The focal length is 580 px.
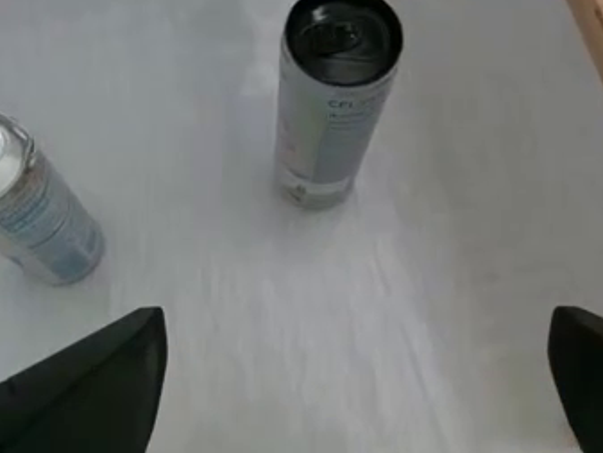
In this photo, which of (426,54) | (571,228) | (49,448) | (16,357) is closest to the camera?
(49,448)

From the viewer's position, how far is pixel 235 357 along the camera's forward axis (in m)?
0.371

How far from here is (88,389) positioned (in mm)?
75

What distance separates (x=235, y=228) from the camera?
15.71 inches

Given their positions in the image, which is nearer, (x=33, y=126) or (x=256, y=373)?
(x=256, y=373)

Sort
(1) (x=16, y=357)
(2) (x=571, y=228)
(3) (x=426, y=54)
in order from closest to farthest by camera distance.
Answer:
(1) (x=16, y=357)
(2) (x=571, y=228)
(3) (x=426, y=54)

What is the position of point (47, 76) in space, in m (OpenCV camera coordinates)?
(-0.186, -0.110, 0.428)

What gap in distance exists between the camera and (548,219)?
0.416 metres

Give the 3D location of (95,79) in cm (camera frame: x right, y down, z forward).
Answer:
(-15.1, -10.7, 42.9)

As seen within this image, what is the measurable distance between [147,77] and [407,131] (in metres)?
0.196

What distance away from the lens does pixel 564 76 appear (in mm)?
456

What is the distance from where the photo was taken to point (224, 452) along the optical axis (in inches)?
13.87

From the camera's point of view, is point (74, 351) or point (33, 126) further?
point (33, 126)

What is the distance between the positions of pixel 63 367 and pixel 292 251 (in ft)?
1.048

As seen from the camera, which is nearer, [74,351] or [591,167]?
[74,351]

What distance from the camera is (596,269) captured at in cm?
40.6

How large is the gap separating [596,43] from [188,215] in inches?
10.35

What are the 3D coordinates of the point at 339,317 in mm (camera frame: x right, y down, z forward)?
(25, 61, 383)

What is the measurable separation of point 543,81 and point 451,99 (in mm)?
77

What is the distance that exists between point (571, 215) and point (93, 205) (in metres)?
0.338

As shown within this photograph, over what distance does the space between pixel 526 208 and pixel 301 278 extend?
0.564ft

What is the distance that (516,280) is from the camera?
399mm

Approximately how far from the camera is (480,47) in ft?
1.508
